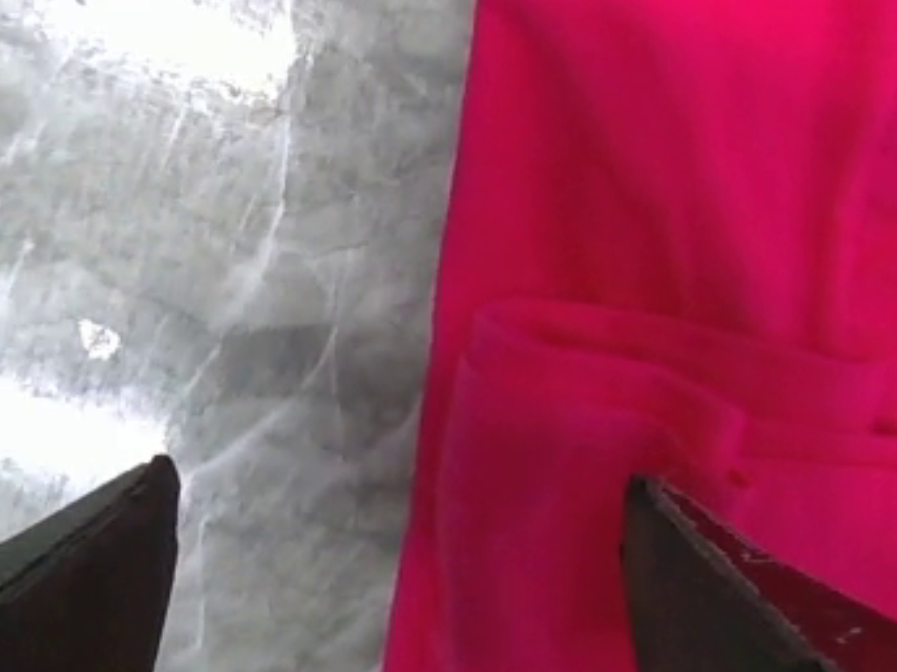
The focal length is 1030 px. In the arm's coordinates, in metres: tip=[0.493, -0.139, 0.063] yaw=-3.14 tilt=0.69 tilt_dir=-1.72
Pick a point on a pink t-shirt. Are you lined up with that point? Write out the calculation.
Pink t-shirt: pixel (864, 223)
Where the gripper would land, going straight down: (378, 417)
Gap right in the image ≈ 0.087 m
Gap up in the image ≈ 0.038 m
Image right, in the arm's axes = (cos(yaw), sin(yaw)) = (cos(-3.14), sin(-3.14)) = (-1.000, -0.002)
Image up, in the arm's axes = (-sin(yaw), cos(yaw)) = (0.002, -1.000)
Move = gap right × image right + gap up × image up = 0.087 × (-1.000, -0.002) + 0.038 × (0.002, -1.000) = (-0.087, -0.038) m
Goal = tip + move = (0.493, -0.139) + (-0.087, -0.038) = (0.406, -0.177) m
Distance to move = √((-0.087)² + (-0.038)²) = 0.095 m
Lined up (within 0.02 m)? 0.095 ≥ 0.02, so no
